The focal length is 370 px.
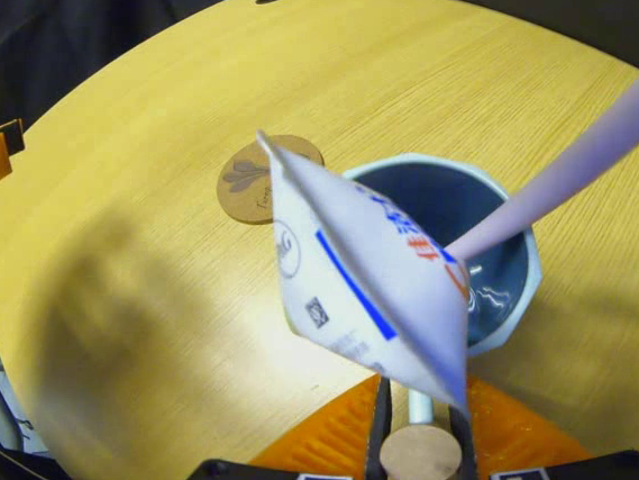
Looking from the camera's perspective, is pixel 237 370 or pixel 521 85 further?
pixel 521 85

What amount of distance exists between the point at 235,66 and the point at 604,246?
0.422 m

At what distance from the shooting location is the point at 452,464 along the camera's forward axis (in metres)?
0.075

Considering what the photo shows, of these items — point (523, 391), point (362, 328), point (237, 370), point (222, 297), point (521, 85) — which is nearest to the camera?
point (362, 328)

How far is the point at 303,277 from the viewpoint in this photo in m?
0.084

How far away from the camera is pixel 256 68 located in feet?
1.186

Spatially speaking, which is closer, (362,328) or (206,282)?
(362,328)

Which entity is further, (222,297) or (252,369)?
(222,297)

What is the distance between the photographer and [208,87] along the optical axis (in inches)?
14.42

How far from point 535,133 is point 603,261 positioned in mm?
127

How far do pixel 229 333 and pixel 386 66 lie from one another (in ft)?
0.966

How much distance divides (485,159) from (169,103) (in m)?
0.353

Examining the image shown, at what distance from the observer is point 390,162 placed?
11.9 cm

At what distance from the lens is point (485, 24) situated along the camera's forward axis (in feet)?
1.060

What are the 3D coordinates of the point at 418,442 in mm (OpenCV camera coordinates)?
(23, 64, 82)

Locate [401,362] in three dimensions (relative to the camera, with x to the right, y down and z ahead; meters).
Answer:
(0.016, 0.030, 0.072)

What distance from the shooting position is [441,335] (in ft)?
0.262

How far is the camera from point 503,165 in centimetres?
22.0

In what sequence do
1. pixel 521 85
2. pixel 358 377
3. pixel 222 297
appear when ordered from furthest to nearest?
pixel 521 85 → pixel 222 297 → pixel 358 377

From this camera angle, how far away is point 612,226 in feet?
0.564

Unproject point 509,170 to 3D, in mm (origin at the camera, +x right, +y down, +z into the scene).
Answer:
(128, -55, 217)

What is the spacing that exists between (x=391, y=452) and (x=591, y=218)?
0.200 meters

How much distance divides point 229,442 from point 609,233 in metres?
0.277
